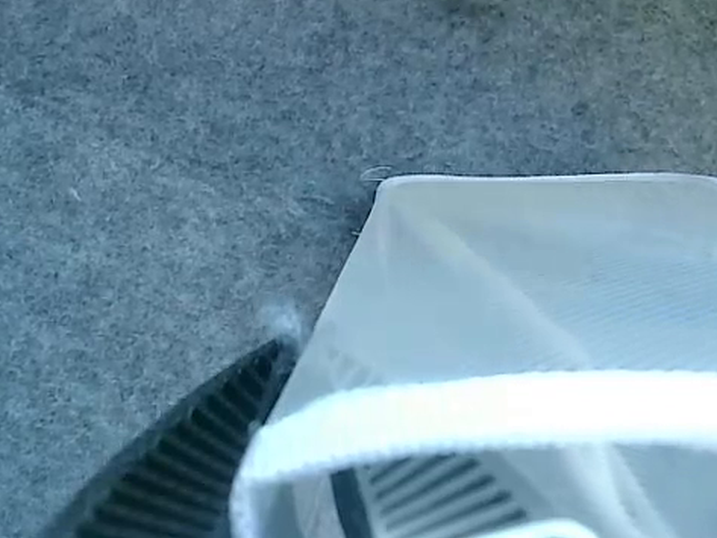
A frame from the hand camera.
> Which of pixel (275, 528) and pixel (120, 332) is at the greater distance from the camera?
Of pixel (275, 528) and pixel (120, 332), the camera is farther from pixel (120, 332).
> Are the camera and pixel (62, 114) more than 8 inches apart?
yes
> Camera-to-pixel (637, 115) range? No need to be exact.
By my estimate, pixel (637, 115) is 12 inches from the camera.
> Camera distance of pixel (47, 293)? No need to be exact.
The scene depth at pixel (47, 293) is 10 inches.
> How far does the camera sit from pixel (35, 38)? No need to be exact.
The depth of pixel (35, 38) is 11 inches.
> For this image, is pixel (625, 134) less than 5.6 inches away from the camera?
no
> Between pixel (35, 38) and pixel (120, 332), what's the distance? No need to be exact.
The distance of pixel (35, 38) from pixel (120, 332) is about 5 inches.
